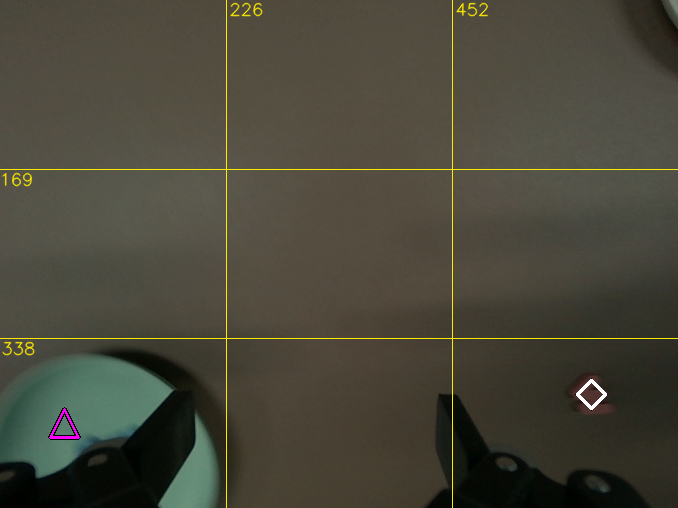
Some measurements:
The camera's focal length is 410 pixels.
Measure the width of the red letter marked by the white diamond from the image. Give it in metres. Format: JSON {"estimate_m": 0.028}
